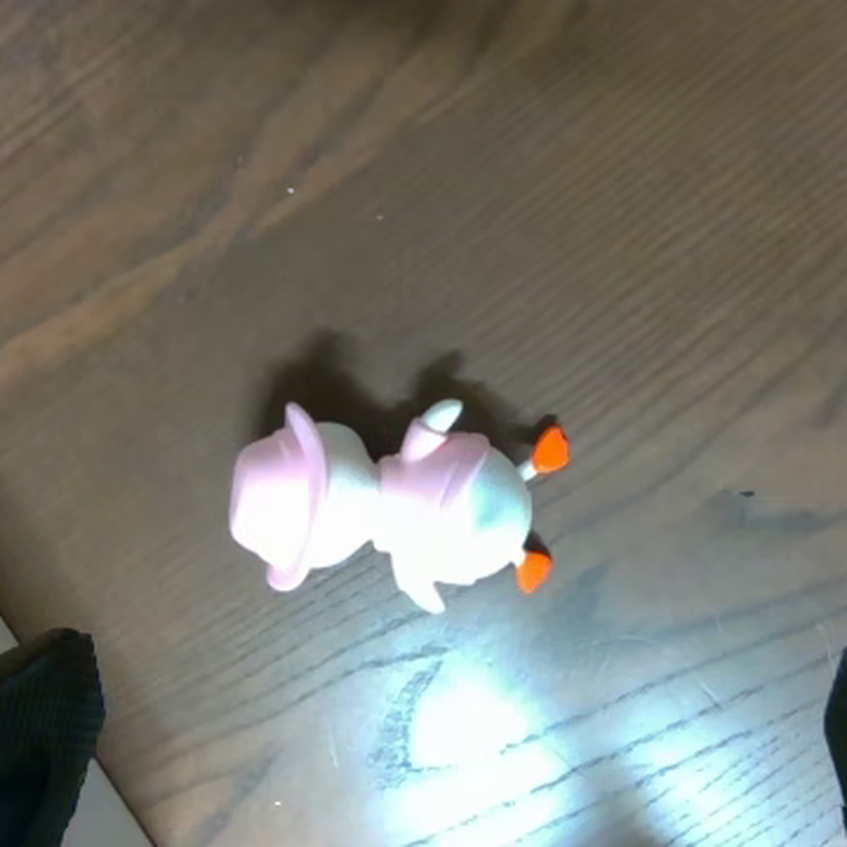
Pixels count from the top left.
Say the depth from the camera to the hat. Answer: 10.1 inches
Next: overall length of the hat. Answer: 2.1 inches
